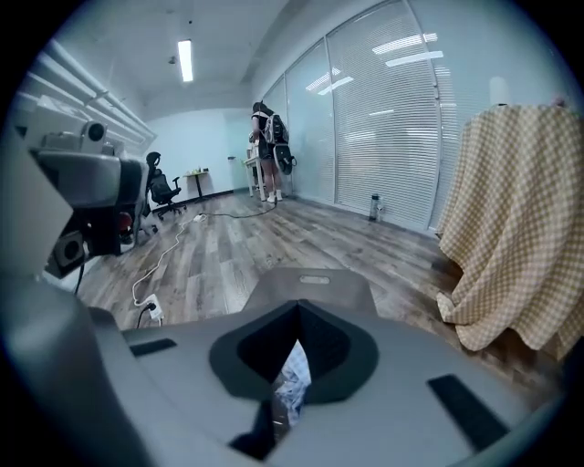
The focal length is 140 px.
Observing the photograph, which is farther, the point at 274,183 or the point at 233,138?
the point at 233,138

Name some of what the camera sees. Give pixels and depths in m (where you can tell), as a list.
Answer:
- backpack [274, 130]: 1.649 m
- cloth [296, 372]
- basket [315, 285]

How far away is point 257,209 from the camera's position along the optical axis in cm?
187.5

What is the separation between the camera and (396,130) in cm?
83.7

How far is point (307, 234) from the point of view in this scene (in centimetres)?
106.1

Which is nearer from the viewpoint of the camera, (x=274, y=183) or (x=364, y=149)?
(x=364, y=149)

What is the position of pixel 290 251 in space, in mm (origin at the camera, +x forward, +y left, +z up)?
(858, 27, -114)

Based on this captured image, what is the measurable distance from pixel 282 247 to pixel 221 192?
11.848 feet

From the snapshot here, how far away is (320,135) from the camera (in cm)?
156.4

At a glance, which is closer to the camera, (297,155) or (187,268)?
(187,268)

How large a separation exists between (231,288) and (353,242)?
78.7 centimetres

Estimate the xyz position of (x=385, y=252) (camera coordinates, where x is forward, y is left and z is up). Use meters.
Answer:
(0.753, -0.553, -0.117)

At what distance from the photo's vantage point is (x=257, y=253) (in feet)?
2.85

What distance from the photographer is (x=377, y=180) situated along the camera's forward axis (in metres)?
1.16

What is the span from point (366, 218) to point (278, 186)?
1.50 m

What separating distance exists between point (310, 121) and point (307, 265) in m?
1.97

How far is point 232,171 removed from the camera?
3.57 m

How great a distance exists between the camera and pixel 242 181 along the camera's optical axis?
12.503 feet
